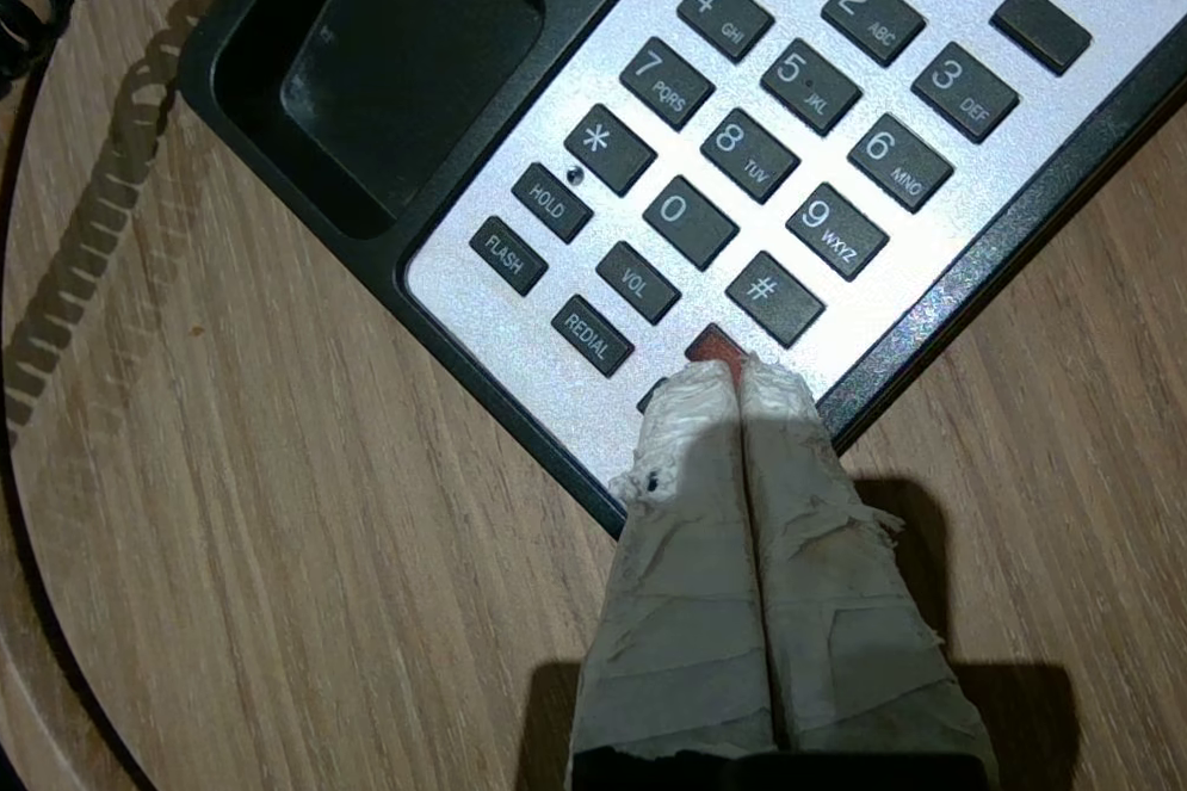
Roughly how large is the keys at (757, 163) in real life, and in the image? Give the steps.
True size: about 1.5 cm
Endpoints: (718, 128), (780, 183)
Size in the image = sqrt((780 - 718)^2 + (183 - 128)^2) = 83 px
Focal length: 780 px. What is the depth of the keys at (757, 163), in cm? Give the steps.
Distance = focal length * true size / size in the image = 780 * 1.5 / 83 = 14.1 cm
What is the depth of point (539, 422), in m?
0.142
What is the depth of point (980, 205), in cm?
12.5
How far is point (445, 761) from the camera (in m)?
0.172
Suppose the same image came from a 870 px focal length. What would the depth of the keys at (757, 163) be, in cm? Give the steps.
Distance = focal length * true size / size in the image = 870 * 1.5 / 83 = 15.7 cm
